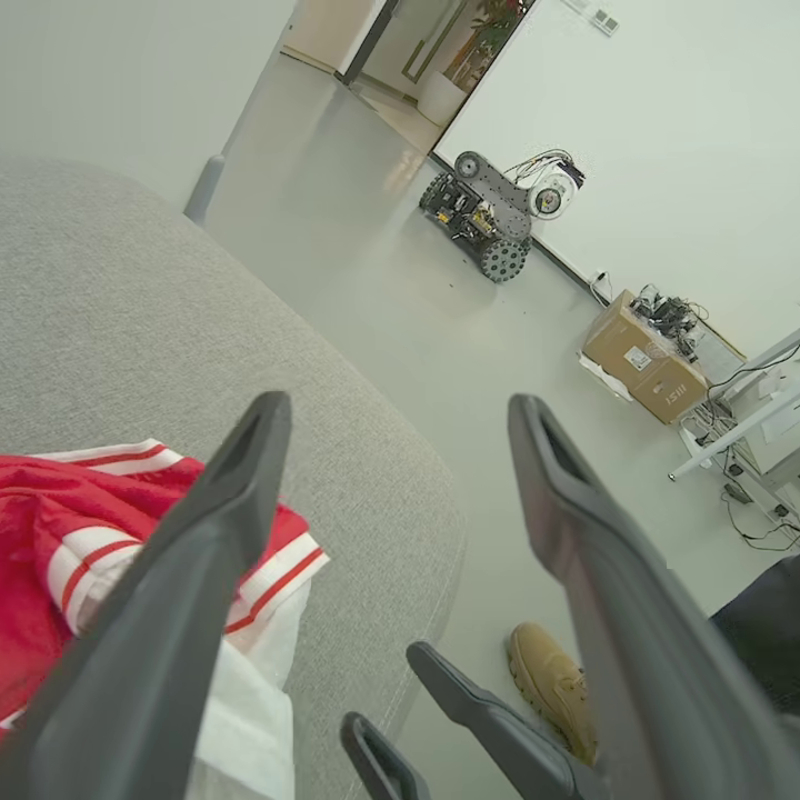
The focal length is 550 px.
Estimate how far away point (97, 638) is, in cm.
6.1
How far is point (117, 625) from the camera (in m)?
0.062
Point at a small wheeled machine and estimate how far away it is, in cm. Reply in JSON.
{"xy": [483, 203], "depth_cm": 251.3}
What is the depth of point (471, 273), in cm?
248.6
